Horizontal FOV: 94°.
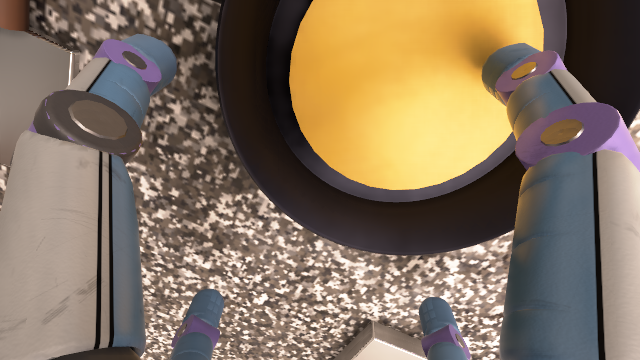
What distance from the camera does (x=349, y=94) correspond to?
15.7 centimetres

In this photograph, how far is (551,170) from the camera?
0.07 meters

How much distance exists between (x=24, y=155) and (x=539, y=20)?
18.9 centimetres

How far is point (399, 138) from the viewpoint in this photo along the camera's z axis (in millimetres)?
167

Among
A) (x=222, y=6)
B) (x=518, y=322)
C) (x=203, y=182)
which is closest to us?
(x=518, y=322)

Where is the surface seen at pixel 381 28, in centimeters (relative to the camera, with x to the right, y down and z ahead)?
(2.9, -7.1, 14.1)

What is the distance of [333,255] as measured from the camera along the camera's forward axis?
230mm

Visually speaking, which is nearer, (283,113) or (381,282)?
(283,113)

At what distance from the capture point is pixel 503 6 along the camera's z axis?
0.437ft

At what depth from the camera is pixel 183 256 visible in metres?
0.24

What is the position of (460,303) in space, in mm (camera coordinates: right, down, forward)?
(115, 101, 244)

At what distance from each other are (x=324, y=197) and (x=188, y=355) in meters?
0.11

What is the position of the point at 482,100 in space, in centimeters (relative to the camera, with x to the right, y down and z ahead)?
(8.3, -4.1, 15.3)

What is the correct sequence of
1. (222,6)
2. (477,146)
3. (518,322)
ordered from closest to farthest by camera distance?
(518,322) → (222,6) → (477,146)

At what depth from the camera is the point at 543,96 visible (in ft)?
0.29

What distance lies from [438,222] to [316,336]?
0.17 meters

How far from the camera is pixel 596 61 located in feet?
0.44

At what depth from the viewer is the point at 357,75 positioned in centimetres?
15.2

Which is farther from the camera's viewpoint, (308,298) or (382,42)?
(308,298)

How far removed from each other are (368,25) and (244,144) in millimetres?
82

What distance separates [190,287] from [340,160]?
0.18m

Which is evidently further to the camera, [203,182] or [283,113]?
[203,182]

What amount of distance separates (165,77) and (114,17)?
73 mm
